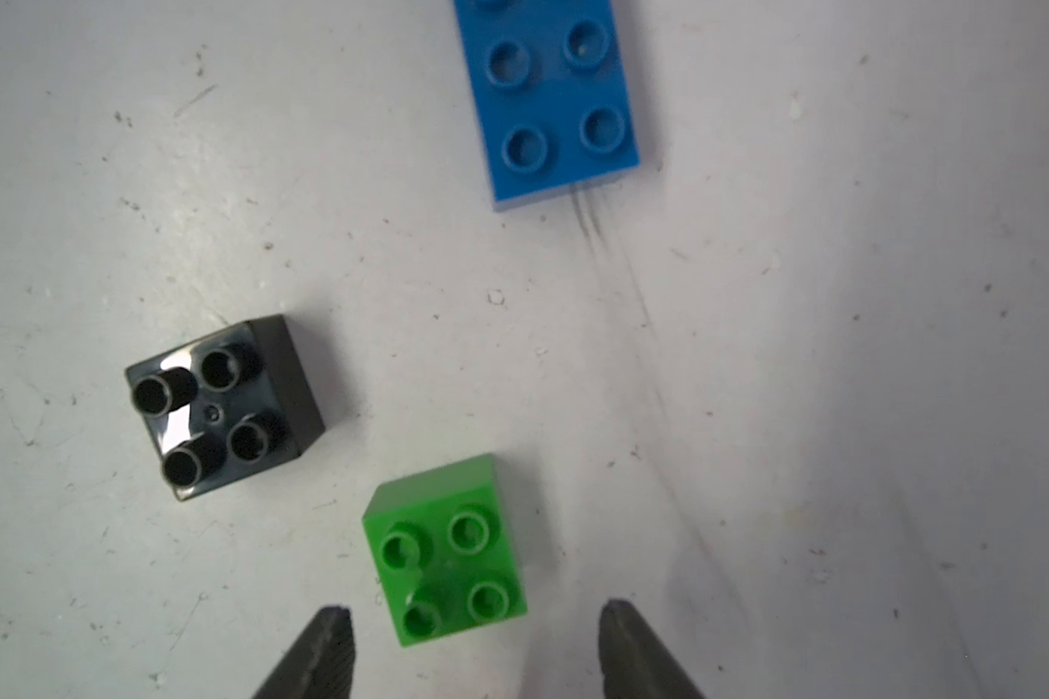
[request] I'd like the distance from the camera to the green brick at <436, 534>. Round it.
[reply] Approx. 12 cm
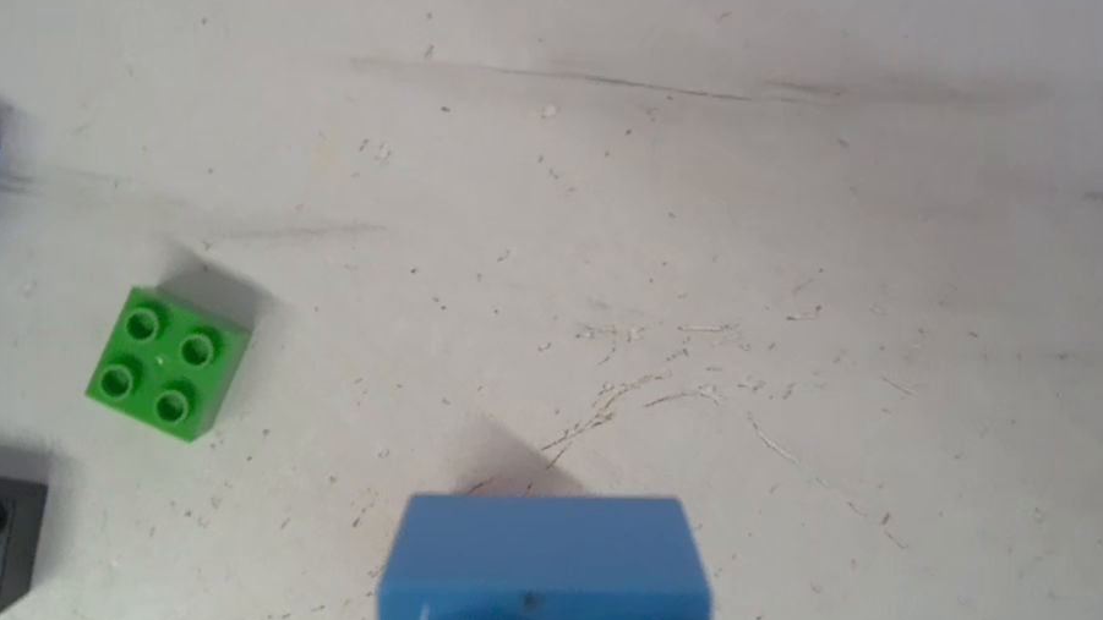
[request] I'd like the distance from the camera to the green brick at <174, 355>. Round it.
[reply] Approx. 23 cm
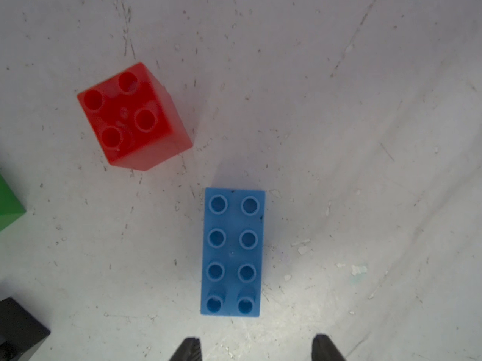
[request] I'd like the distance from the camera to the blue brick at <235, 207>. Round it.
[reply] Approx. 14 cm
